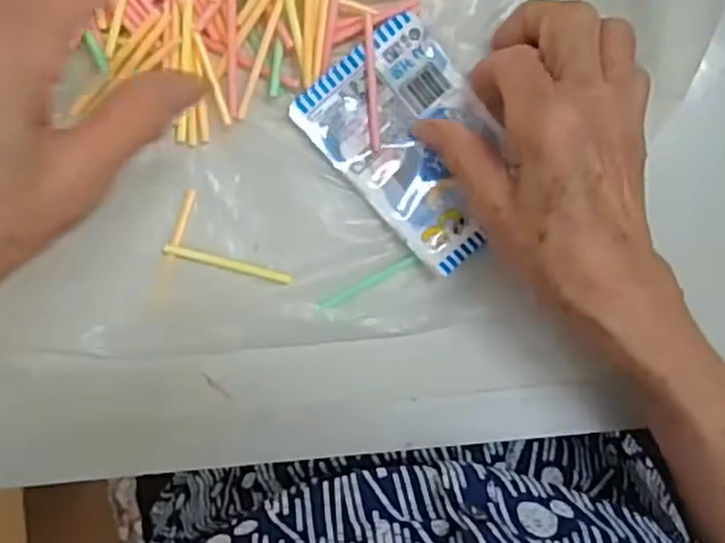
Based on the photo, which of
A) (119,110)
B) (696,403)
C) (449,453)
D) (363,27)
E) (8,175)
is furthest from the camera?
(449,453)

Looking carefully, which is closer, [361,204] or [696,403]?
[696,403]

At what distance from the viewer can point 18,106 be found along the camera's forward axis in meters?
0.201

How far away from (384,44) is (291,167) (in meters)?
0.070

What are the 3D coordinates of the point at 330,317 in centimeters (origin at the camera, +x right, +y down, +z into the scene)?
(-1.4, 2.0, 32.2)

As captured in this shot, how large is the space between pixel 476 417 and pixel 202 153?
0.180 metres

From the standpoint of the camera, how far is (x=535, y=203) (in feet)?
0.933

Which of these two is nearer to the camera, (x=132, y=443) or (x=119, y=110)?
(x=119, y=110)

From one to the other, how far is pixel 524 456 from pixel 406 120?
18.3 centimetres

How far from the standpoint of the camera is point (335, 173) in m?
0.341

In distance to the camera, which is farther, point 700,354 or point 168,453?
point 168,453

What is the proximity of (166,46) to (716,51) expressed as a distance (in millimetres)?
373

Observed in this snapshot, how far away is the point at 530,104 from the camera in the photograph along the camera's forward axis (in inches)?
11.12

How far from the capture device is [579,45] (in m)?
0.294

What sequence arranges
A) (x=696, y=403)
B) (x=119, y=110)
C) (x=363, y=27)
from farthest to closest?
(x=363, y=27) > (x=696, y=403) > (x=119, y=110)

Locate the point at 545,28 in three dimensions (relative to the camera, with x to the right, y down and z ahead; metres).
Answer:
(0.076, -0.101, 0.306)

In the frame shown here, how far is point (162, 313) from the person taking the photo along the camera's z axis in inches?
13.66

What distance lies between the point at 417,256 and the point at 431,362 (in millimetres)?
53

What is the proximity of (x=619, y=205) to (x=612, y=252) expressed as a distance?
0.064ft

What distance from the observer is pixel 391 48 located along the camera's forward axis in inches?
13.16

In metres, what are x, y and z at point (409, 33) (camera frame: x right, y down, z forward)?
(0.021, -0.108, 0.334)

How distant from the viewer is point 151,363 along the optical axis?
350 millimetres

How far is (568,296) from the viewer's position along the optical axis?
28.3cm
